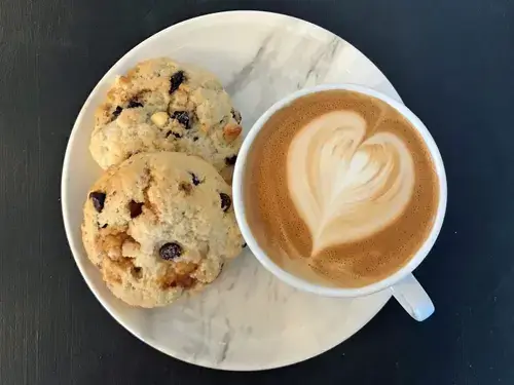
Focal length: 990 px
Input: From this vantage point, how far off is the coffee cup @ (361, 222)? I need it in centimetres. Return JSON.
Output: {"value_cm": 44.5}
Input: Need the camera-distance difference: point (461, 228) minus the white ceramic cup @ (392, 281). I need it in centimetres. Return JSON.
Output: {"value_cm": 9.8}
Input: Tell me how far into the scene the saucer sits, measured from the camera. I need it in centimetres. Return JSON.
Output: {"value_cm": 49.9}
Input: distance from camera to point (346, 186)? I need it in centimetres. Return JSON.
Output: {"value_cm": 44.5}
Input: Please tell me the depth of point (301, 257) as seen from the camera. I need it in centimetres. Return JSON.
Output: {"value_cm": 45.2}
